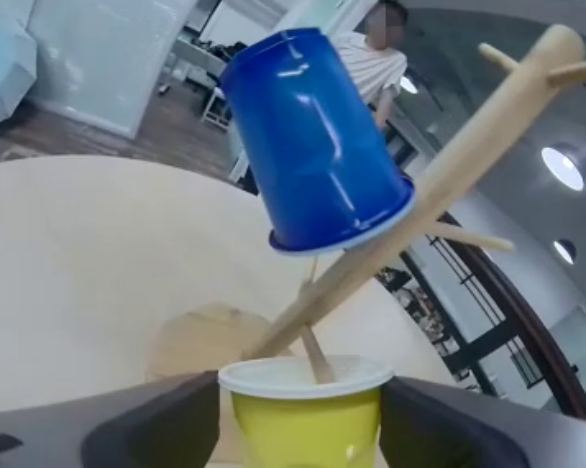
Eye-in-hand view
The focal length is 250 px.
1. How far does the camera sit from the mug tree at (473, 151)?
0.093 metres.
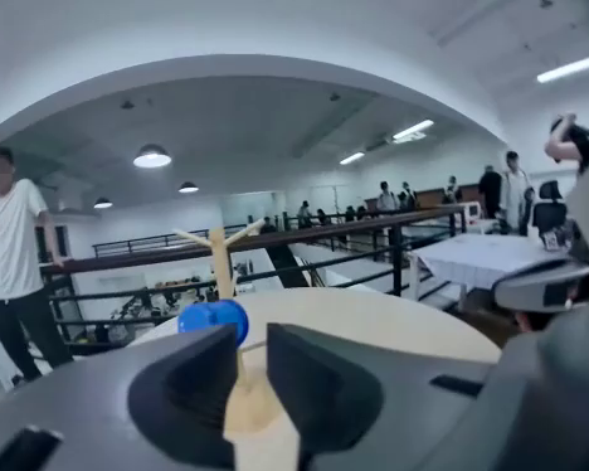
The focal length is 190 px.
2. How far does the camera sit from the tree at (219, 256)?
0.264 metres.
